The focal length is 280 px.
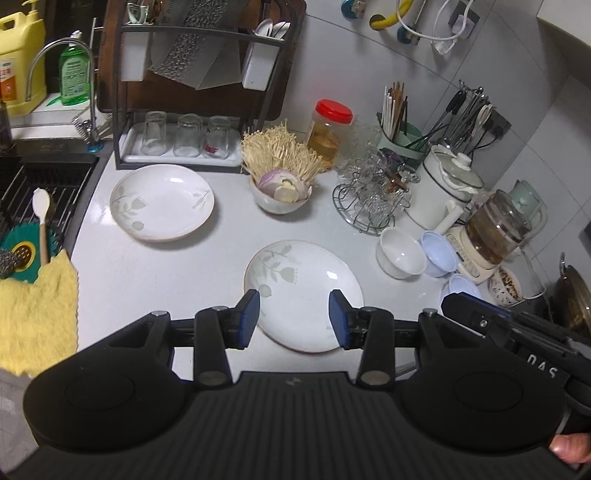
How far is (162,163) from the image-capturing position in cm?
50.9

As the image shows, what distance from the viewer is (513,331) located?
11.4 centimetres

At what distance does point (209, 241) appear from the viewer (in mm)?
448

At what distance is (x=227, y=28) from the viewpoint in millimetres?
350

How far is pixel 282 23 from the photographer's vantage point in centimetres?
39.1

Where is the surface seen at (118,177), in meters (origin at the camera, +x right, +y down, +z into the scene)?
(-0.352, -0.110, 0.465)

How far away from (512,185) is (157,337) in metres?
1.43

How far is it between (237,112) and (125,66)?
26.8 centimetres

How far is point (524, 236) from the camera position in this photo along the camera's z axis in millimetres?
533

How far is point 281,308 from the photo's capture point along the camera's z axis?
402 mm

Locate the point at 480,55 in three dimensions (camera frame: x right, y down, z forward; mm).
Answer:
(567, -539, 570)

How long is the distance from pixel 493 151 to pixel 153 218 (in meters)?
1.21

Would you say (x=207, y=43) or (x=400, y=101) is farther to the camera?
(x=400, y=101)

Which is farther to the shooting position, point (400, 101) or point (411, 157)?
point (411, 157)

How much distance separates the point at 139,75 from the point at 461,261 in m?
0.81

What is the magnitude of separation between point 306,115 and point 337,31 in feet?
0.78

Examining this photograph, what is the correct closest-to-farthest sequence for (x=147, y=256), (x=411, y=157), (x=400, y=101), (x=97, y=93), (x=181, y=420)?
(x=181, y=420), (x=147, y=256), (x=97, y=93), (x=400, y=101), (x=411, y=157)

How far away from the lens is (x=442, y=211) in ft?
2.10

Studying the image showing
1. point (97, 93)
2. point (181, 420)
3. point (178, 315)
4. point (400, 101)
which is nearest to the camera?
point (181, 420)

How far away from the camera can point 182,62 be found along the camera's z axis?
375mm

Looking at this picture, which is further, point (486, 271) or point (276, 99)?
point (486, 271)

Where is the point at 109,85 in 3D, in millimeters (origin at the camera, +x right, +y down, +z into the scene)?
(-389, -306, 421)

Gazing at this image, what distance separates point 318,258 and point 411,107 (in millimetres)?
562
